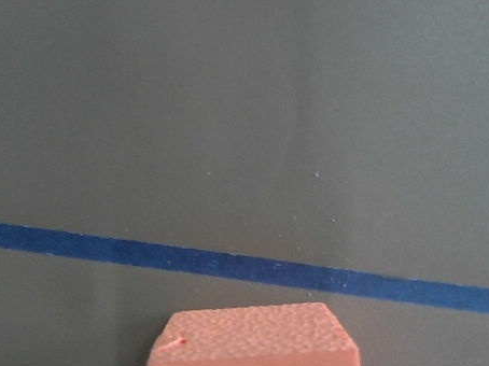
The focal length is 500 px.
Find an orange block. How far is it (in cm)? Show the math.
Location: (287, 357)
Opposite edges: (150, 357), (359, 357)
Size in the image = 359 - 150 = 209 px
Physical size ≈ 5.8 cm
Distance from the camera = focal length × physical size / size in the image = 500 × 5.8 / 209 = 13.9 cm
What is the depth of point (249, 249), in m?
0.197
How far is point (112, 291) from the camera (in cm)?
19.7
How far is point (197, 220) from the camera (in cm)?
19.9
